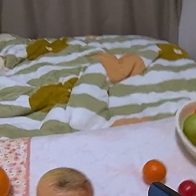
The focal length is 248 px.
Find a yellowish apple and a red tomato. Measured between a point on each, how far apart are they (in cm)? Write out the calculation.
Yellowish apple: pixel (64, 194), depth ≈ 28.0 cm
Red tomato: pixel (188, 189), depth ≈ 31.6 cm
Offset across the image ≈ 17.3 cm
Depth offset = 31.6 - 28.0 = 3.6 cm
Distance = √(offset across the image² + depth offset²) = √(17.3² + 3.6²) = 17.7 cm
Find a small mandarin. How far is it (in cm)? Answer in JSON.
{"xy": [154, 171], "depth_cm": 34.0}
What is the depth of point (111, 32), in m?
1.496
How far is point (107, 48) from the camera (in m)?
1.203
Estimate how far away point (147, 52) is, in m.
1.096
